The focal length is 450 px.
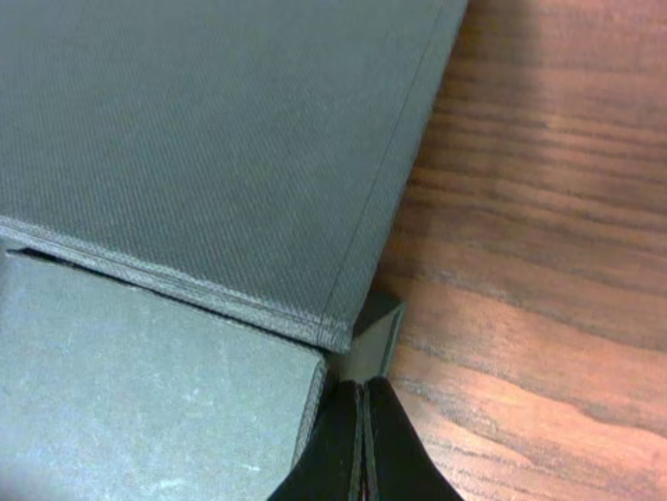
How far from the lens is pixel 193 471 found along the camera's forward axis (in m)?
0.176

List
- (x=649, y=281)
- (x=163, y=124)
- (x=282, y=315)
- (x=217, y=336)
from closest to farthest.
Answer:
(x=282, y=315) → (x=163, y=124) → (x=649, y=281) → (x=217, y=336)

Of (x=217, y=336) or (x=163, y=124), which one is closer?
(x=163, y=124)

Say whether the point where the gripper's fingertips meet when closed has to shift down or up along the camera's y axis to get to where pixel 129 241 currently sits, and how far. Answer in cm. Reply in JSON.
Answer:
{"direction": "up", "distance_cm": 3.6}

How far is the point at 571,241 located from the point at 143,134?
0.127 m

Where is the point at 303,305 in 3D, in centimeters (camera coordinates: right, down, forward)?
(-0.5, 1.0, 7.9)

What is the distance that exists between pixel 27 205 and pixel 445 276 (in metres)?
0.117

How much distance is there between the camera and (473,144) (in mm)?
149

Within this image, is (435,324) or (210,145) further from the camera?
(435,324)

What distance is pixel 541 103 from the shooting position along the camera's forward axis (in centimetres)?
14.3

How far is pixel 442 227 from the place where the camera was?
0.152m

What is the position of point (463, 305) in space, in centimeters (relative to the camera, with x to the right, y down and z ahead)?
(4.4, 1.9, 15.0)

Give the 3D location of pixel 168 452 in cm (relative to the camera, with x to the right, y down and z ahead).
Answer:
(-6.4, 7.9, 17.9)

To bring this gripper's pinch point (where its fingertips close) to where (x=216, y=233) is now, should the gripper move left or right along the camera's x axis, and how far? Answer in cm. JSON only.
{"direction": "left", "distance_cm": 2.7}

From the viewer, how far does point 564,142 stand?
141 millimetres

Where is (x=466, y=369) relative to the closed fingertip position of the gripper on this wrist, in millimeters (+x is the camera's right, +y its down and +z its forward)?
(40, 6, 55)

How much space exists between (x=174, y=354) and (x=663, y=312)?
0.561 ft

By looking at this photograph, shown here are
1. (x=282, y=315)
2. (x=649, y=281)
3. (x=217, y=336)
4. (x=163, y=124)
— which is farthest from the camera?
(x=217, y=336)

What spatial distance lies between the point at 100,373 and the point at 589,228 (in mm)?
193

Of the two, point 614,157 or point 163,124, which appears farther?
point 614,157

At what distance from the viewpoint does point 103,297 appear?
7.43 inches

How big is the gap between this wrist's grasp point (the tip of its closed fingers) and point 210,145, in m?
0.065

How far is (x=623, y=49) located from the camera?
0.136 metres

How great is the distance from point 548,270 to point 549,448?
0.058 metres

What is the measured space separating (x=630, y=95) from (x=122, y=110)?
14.6 cm

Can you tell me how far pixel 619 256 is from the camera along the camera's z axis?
13.7 centimetres

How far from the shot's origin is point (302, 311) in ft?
0.258
